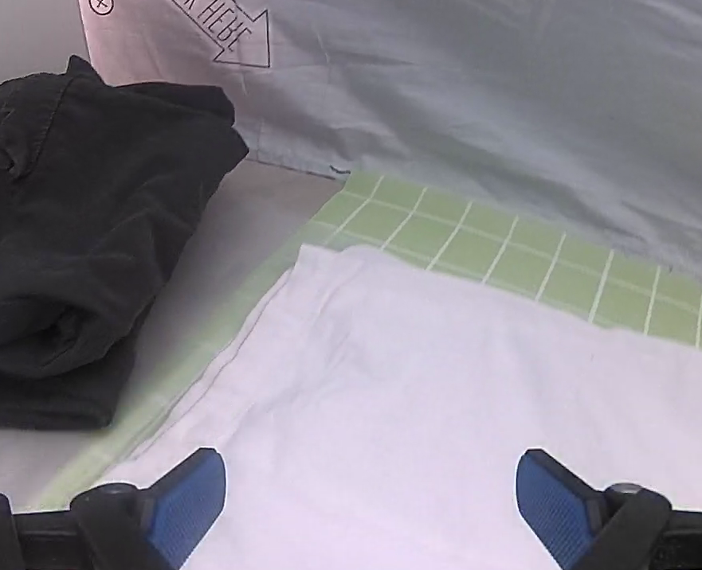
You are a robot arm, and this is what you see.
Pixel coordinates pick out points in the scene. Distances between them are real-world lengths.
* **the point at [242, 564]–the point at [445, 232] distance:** 27.3 centimeters
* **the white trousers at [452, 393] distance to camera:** 31.9 centimeters
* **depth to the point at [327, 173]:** 49.4 centimeters
